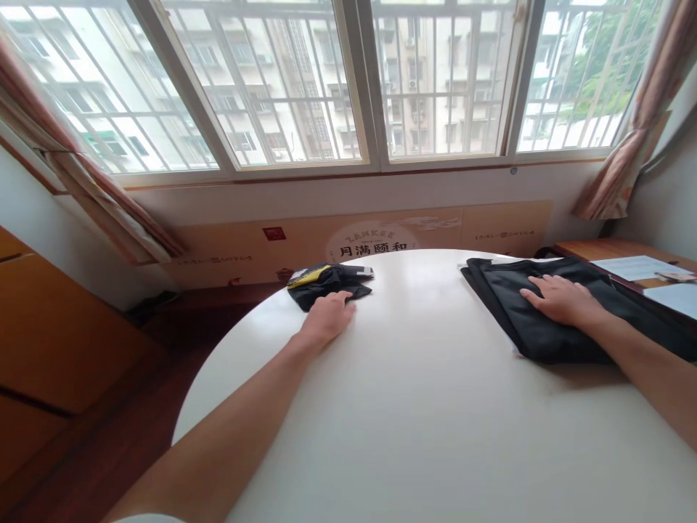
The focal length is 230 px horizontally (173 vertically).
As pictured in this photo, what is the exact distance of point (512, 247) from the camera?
143.1cm

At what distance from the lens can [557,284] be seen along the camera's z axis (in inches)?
13.71

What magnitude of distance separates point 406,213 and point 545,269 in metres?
0.991

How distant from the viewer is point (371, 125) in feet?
3.675

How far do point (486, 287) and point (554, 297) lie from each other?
5.20 inches

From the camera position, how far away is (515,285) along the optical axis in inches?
15.97

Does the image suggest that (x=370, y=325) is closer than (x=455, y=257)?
Yes

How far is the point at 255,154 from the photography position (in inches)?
66.51

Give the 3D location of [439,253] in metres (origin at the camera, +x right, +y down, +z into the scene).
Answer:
(0.296, -0.034, 0.708)

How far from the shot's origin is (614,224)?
1.224 m

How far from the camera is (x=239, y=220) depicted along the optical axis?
1463 mm

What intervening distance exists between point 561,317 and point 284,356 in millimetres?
419

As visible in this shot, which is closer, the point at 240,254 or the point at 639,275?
the point at 639,275

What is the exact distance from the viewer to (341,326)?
0.425 metres

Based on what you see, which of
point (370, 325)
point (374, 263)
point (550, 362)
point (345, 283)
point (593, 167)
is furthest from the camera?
point (593, 167)

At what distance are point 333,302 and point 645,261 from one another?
1443 mm

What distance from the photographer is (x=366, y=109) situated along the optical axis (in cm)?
110.0

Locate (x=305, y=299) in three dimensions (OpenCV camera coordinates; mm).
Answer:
(-90, 115, 564)

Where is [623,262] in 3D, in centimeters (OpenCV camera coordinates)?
(132.1, 0.4, 84.6)

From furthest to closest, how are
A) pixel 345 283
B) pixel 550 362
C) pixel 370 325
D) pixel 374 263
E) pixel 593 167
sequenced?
pixel 593 167, pixel 374 263, pixel 345 283, pixel 370 325, pixel 550 362

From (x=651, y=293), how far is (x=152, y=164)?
2697 millimetres

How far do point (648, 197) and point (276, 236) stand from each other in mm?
2312

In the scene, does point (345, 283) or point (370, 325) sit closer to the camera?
point (370, 325)
